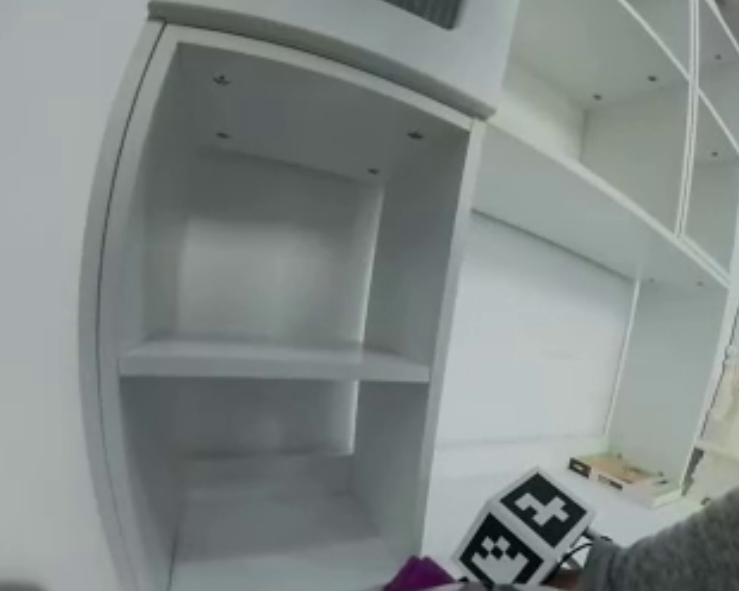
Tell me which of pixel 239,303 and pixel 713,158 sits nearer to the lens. pixel 239,303
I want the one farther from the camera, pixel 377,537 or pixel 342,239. pixel 342,239
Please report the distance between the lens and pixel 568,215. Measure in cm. 51.7
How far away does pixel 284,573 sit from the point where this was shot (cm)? 33.4
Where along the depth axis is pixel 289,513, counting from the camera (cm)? 45.6
